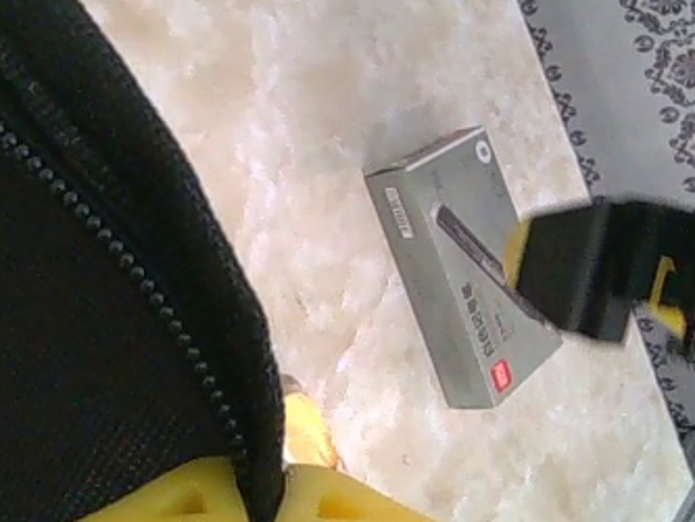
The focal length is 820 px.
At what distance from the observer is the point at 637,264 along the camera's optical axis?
349 millimetres

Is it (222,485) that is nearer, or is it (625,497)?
(222,485)

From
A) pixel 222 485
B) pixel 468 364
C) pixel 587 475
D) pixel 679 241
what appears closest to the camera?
pixel 222 485

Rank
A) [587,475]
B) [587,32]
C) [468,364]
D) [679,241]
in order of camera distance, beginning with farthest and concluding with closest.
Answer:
[587,32]
[587,475]
[468,364]
[679,241]

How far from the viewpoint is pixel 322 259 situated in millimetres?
445

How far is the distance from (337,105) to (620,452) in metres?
0.350

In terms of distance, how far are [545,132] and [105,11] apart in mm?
365

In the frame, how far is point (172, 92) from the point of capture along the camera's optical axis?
38.6 centimetres

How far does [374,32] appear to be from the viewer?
0.498 meters

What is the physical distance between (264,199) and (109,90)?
1.087 feet

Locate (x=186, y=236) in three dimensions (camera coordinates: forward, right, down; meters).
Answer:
(0.090, -0.018, -0.003)

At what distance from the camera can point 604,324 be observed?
35.8cm

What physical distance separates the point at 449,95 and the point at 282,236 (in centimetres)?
18.1

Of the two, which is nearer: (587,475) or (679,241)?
(679,241)

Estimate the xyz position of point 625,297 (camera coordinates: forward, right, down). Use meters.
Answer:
(0.353, 0.113, 0.014)

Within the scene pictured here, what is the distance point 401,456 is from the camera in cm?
46.9

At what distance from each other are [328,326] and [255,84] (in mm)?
134

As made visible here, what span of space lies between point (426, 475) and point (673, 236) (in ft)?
0.669

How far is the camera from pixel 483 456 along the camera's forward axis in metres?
0.520

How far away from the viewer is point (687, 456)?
743 millimetres

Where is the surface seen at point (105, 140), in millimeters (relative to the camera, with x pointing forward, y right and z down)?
(90, -27, -13)

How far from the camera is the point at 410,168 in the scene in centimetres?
45.6

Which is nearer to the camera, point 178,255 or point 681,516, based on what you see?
point 178,255
